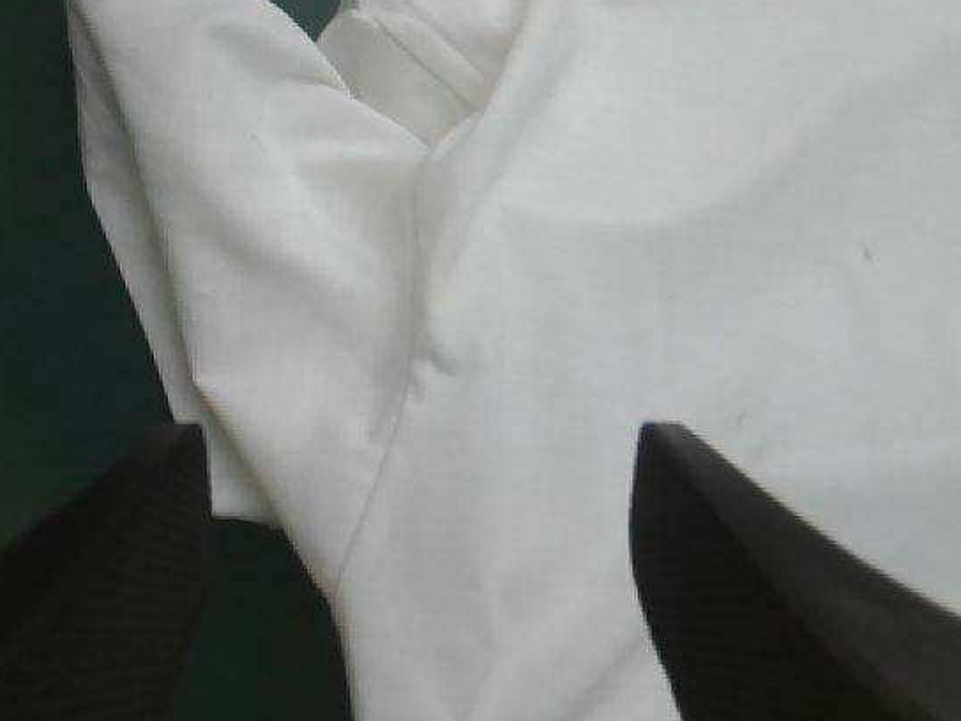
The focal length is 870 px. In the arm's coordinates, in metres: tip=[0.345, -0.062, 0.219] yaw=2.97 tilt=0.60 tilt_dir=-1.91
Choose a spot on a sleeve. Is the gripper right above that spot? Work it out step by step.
Sleeve: pixel (253, 228)
Going straight down, the gripper lands at: (384, 474)
Error right in the image ≈ -0.034 m
Error up in the image ≈ 0.064 m
Image right, in the arm's axes = (cos(yaw), sin(yaw)) = (cos(2.97), sin(2.97)) = (-0.985, 0.171)
Image up, in the arm's axes = (-sin(yaw), cos(yaw)) = (-0.171, -0.985)
Move = error right · image right + error up · image up = -0.034 · (-0.985, 0.171) + 0.064 · (-0.171, -0.985) = (0.023, -0.069) m
Target = tip + move = (0.345, -0.062) + (0.023, -0.069) = (0.368, -0.131) m
Distance to move = √(0.023² + (-0.069)²) = 0.073 m
Lined up (within 0.02 m)? 0.073 ≥ 0.02, so no
